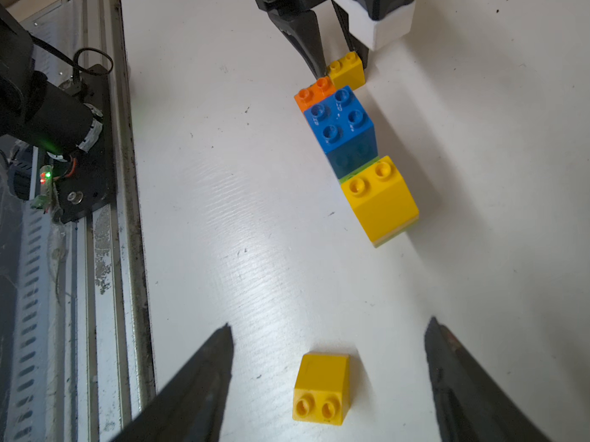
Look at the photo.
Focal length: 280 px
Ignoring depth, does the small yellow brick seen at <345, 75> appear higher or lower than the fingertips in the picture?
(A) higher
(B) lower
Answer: A
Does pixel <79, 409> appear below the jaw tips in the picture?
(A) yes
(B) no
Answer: A
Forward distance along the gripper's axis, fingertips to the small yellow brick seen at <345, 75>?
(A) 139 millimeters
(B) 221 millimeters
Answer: B
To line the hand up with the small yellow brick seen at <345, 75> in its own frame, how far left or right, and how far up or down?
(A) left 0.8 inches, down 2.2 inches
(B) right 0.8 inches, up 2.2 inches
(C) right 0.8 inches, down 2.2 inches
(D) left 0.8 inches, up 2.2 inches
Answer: B
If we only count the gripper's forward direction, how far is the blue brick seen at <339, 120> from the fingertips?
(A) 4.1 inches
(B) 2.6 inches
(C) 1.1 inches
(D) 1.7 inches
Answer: A
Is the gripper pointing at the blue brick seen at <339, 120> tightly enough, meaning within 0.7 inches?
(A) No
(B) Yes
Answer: A
